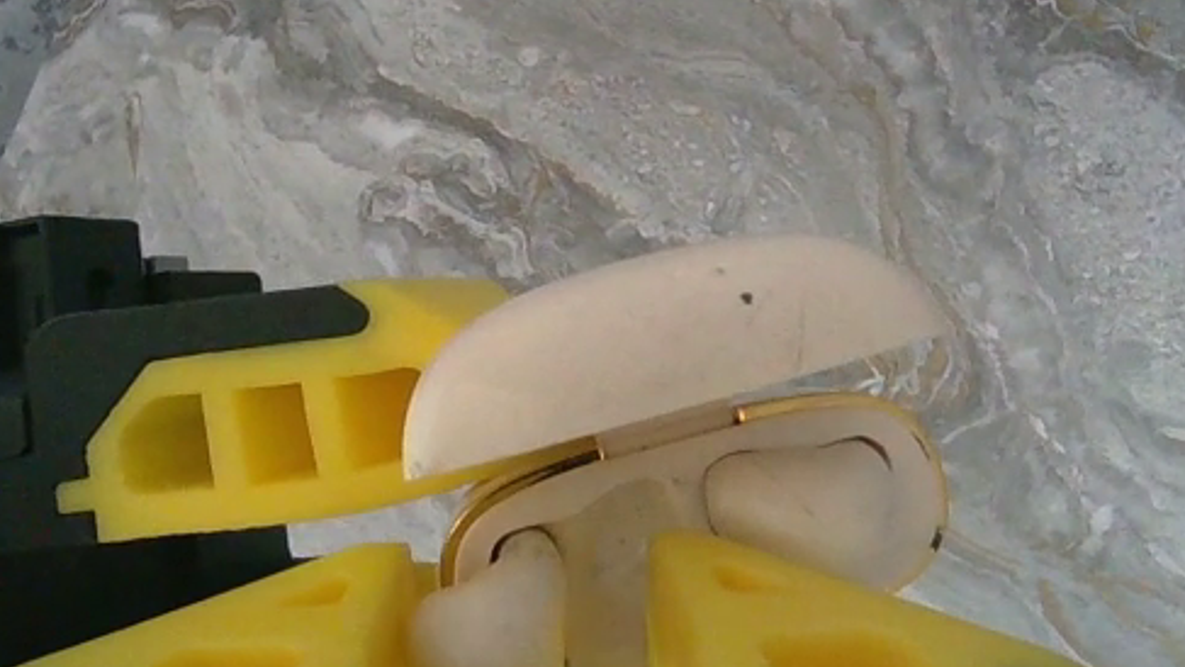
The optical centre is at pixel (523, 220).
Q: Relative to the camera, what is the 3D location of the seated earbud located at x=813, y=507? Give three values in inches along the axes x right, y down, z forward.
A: (1.1, 1.1, 3.7)
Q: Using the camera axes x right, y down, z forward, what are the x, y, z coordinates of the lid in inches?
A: (0.6, 0.4, 3.4)
